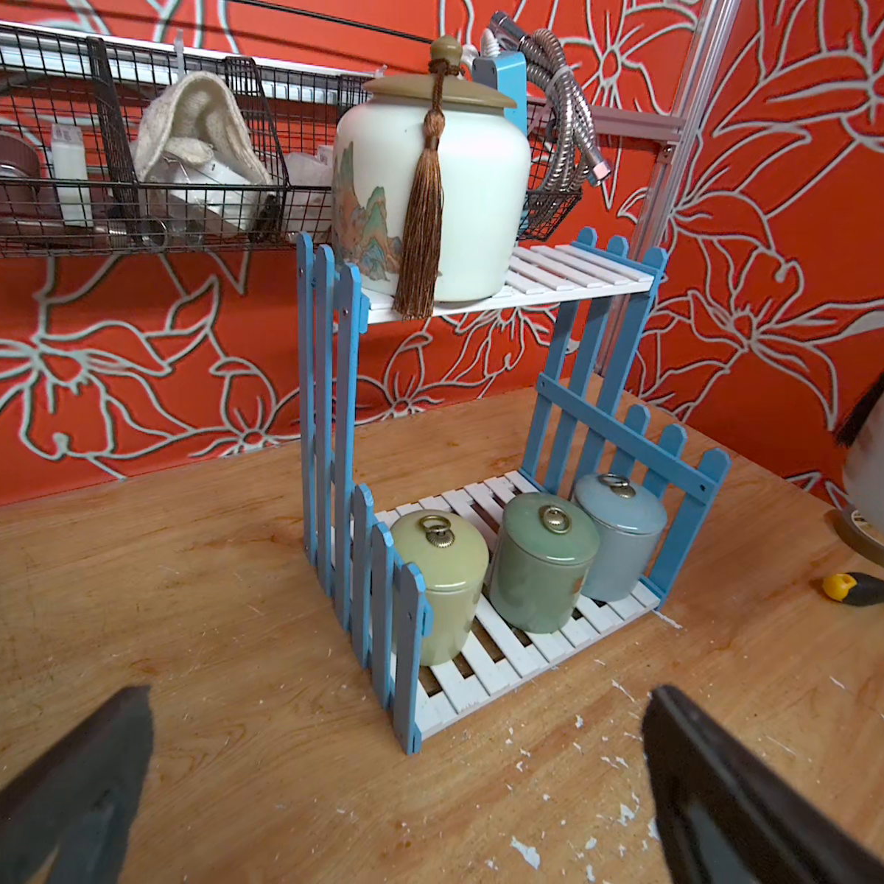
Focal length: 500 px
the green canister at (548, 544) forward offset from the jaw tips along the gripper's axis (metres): 0.249
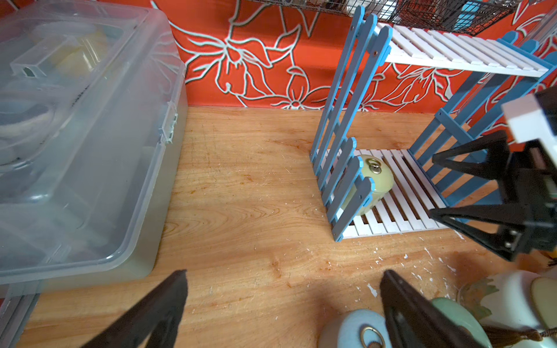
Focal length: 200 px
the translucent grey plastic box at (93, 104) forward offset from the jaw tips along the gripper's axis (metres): 0.141
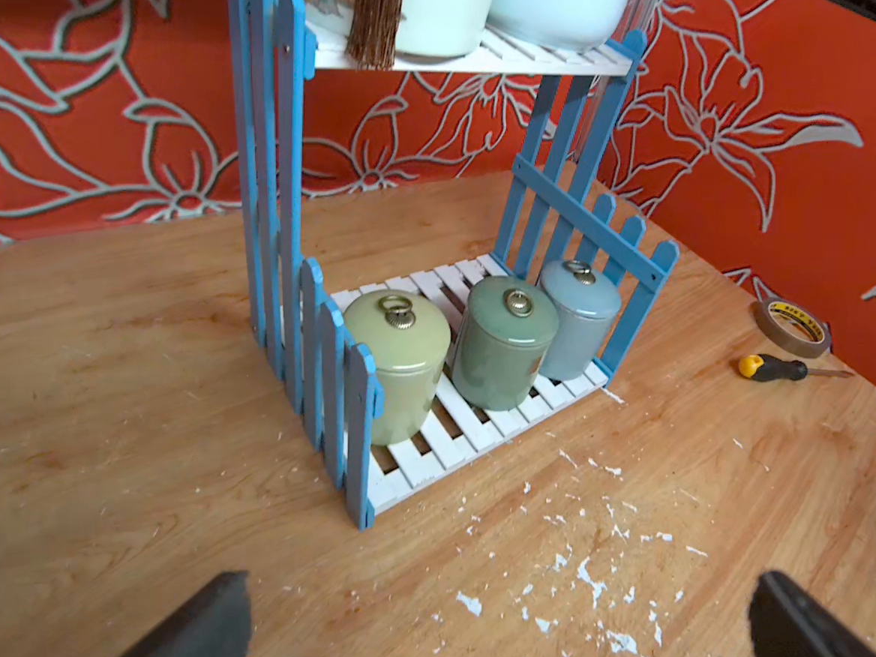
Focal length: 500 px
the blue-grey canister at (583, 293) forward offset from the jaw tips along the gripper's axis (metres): 0.351
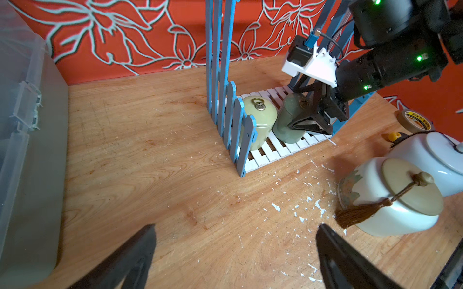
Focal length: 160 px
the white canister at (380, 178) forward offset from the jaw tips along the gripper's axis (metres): 0.165
